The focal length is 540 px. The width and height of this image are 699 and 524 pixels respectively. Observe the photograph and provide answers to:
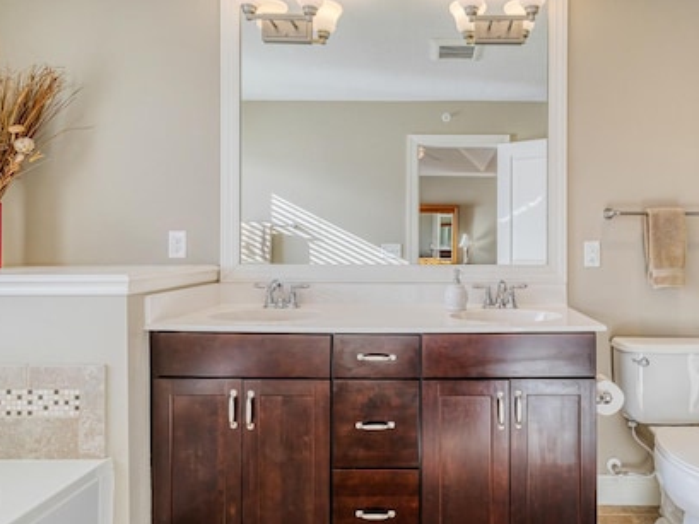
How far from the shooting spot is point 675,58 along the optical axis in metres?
2.18

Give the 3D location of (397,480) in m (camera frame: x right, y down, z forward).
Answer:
(0.17, 0.73, 1.79)

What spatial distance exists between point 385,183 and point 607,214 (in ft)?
3.16

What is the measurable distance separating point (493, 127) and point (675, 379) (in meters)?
1.24

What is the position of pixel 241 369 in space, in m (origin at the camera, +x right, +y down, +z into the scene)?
(-0.35, 0.36, 1.85)

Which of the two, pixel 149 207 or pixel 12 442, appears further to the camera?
pixel 149 207

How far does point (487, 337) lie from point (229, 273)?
1.18 m

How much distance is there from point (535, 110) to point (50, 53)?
2109mm

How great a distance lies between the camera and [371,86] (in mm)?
2311

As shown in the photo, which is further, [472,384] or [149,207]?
[149,207]

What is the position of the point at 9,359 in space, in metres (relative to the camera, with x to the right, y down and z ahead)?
(-1.05, 0.30, 1.78)

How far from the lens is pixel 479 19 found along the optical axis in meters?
2.21

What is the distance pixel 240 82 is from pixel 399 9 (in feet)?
2.48

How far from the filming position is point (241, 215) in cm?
238

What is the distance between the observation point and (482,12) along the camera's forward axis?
2.19 m

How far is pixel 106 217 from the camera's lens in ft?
7.98

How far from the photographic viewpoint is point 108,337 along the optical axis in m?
1.75

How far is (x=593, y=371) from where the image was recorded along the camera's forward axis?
1.73 m

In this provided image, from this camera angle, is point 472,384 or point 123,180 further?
point 123,180

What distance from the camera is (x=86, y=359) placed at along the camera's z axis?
5.76 ft

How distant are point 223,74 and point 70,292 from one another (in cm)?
114
